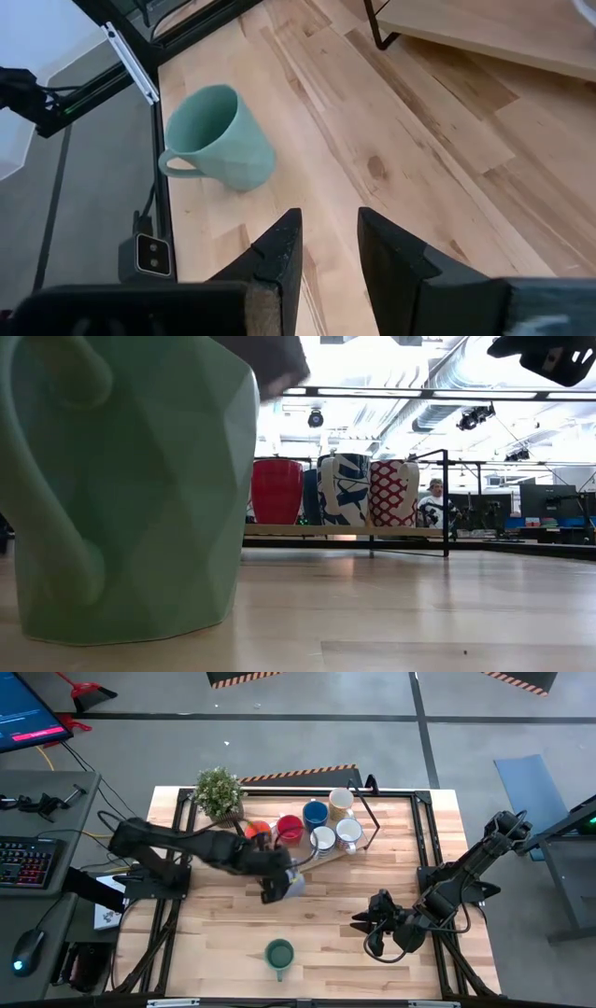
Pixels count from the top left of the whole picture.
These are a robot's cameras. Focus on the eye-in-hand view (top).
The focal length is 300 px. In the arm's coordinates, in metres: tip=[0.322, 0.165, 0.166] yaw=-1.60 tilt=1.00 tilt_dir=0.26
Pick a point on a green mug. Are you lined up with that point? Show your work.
Green mug: pixel (224, 140)
Going straight down, the gripper lands at: (404, 300)
Gap right in the image ~ -0.124 m
Gap up in the image ~ 0.130 m
Image right, in the arm's axes = (cos(yaw), sin(yaw)) = (cos(-1.60), sin(-1.60)) = (-0.029, -1.000)
Image up, in the arm's axes = (-sin(yaw), cos(yaw)) = (1.000, -0.029)
Move = gap right * image right + gap up * image up = -0.124 * (-0.029, -1.000) + 0.130 * (1.000, -0.029) = (0.134, 0.120) m
Target = tip + move = (0.322, 0.165) + (0.134, 0.120) = (0.456, 0.285) m
Length of the move = sqrt(0.134**2 + 0.120**2) = 0.180 m
Lined up (within 0.02 m)? 0.180 >= 0.02, so no
